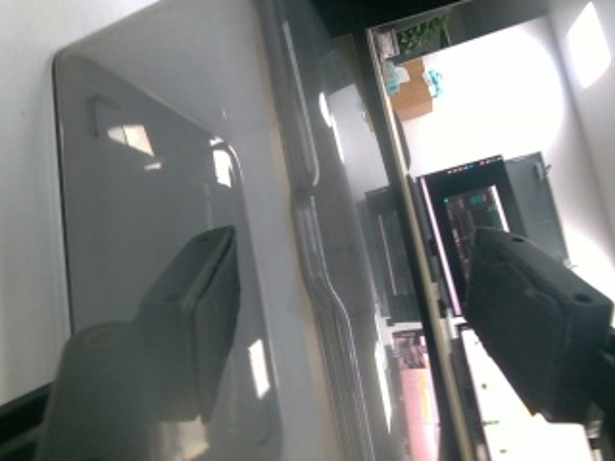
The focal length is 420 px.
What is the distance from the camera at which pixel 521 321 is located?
7.8 centimetres

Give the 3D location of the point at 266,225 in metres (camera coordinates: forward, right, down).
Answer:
(0.314, -0.031, -0.004)

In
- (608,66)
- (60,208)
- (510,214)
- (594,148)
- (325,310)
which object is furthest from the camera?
(594,148)

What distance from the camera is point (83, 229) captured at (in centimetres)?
16.6

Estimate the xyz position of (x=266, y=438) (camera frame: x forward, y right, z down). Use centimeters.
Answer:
(26.3, -2.6, 13.1)

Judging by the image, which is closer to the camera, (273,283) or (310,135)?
(310,135)

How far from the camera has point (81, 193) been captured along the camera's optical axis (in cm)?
16.9

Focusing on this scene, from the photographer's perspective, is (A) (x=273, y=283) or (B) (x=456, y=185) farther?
(B) (x=456, y=185)

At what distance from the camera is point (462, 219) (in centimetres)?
171.2

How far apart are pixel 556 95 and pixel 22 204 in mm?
4418

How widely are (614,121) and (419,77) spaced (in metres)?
1.599

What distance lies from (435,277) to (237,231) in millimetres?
1535

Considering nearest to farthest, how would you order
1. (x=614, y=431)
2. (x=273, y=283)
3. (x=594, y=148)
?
(x=614, y=431)
(x=273, y=283)
(x=594, y=148)

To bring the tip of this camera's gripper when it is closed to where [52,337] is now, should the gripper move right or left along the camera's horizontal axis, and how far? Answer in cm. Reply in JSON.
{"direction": "left", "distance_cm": 9.9}

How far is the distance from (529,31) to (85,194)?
4591mm

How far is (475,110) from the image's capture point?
12.581 feet

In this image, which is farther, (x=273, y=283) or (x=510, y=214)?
(x=510, y=214)

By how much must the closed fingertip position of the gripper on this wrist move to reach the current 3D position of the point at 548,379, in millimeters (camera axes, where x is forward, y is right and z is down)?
(-41, 30, 19)

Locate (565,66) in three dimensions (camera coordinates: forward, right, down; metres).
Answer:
(3.670, 2.324, -1.477)

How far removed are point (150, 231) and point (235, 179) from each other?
0.371 ft

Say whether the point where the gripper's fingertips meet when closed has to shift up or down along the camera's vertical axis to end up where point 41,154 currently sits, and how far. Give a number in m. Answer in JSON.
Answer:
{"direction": "up", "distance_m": 0.035}

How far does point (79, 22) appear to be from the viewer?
0.640 ft

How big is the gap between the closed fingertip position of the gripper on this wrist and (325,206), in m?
0.022

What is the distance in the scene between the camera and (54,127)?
0.548ft

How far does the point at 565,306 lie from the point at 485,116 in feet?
13.821

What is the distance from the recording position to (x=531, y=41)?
3.778 metres

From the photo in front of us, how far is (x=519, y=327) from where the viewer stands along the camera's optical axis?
0.259 feet
